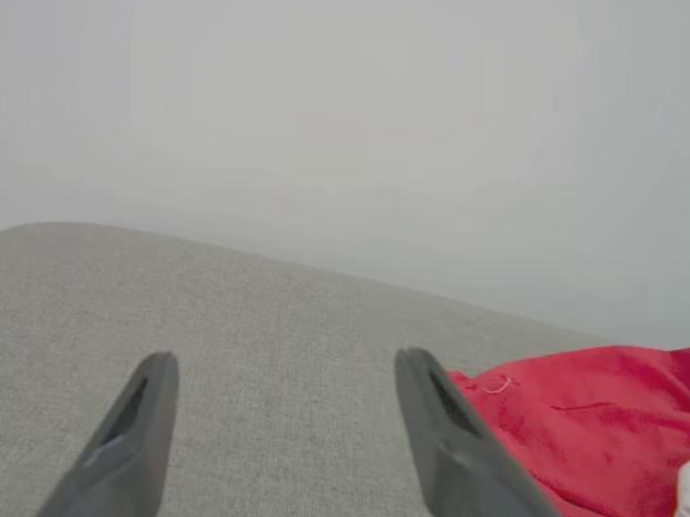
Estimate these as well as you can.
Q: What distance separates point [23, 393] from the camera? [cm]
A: 28.4 cm
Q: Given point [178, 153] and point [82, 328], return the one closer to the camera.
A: Point [82, 328]
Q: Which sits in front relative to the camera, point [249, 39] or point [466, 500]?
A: Point [466, 500]
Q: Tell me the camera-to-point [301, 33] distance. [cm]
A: 52.2 cm
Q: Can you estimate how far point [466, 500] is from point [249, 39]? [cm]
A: 52.1 cm
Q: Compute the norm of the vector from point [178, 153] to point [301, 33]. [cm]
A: 17.5 cm
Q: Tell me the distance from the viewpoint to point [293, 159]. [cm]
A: 57.7 cm
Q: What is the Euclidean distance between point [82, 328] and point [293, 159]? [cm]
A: 30.4 cm
